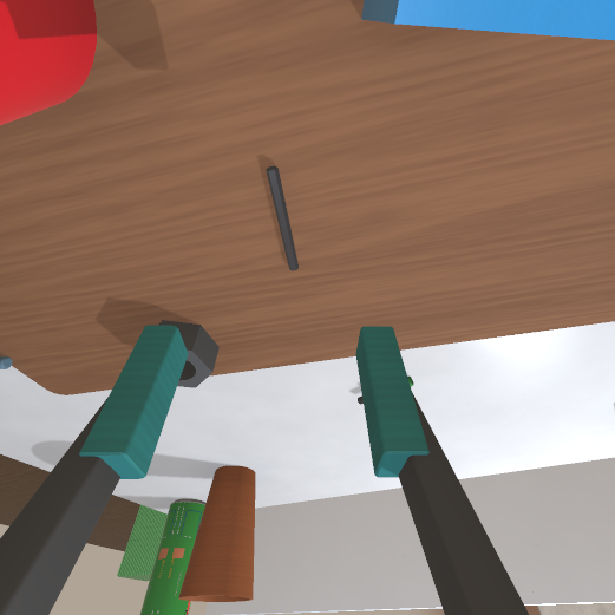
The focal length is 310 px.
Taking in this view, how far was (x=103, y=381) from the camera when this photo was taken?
231 millimetres

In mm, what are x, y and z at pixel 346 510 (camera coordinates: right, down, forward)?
(65, 336, 512)

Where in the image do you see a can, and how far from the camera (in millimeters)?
(169, 575), 362 millimeters

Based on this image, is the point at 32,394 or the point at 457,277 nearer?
the point at 457,277

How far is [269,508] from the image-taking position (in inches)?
22.32

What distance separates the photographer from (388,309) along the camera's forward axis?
0.598 ft

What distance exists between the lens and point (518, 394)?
0.247 m

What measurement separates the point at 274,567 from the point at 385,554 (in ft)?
0.602

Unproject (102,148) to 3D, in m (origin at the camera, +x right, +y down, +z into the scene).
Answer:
(-0.080, -0.062, 0.123)

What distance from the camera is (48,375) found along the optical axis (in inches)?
8.90

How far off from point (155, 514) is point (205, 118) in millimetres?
1469

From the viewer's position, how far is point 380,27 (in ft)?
0.325

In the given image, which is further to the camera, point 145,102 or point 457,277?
point 457,277

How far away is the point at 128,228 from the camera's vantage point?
0.480 feet

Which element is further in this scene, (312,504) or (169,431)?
(312,504)

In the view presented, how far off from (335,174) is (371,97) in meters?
0.029

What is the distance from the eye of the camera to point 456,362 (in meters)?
0.218

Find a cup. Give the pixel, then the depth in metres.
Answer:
(224, 541), 0.289 metres

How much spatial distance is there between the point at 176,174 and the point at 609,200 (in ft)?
0.613

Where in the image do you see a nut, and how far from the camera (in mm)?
[197, 353], 180 mm
